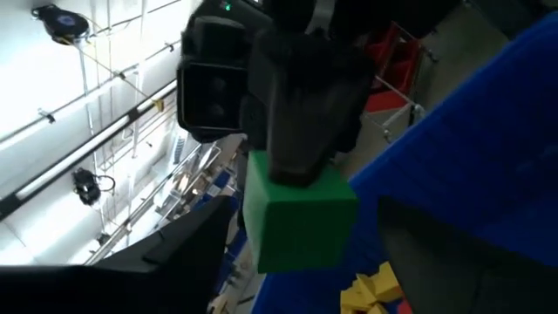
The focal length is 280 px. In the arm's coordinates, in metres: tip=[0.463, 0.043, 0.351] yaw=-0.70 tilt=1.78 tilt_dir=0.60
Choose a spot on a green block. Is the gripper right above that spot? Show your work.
Green block: at (299, 219)
Where the gripper would land: (307, 208)
Error right in the image: about -0.003 m
Error up in the image: about -0.015 m
Image right, in the arm's axes = (cos(yaw), sin(yaw)) = (cos(-0.70), sin(-0.70)) = (0.765, -0.644)
Image up, in the arm's axes = (-sin(yaw), cos(yaw)) = (0.644, 0.765)
Move = error right * image right + error up * image up = -0.003 * (0.765, -0.644) + (-0.015) * (0.644, 0.765) = (-0.012, -0.010) m
Goal = tip + move = (0.463, 0.043) + (-0.012, -0.010) = (0.451, 0.033) m
Length of the move = sqrt((-0.012)^2 + (-0.010)^2) = 0.016 m
Lined up (within 0.02 m)? 0.016 < 0.02, so yes
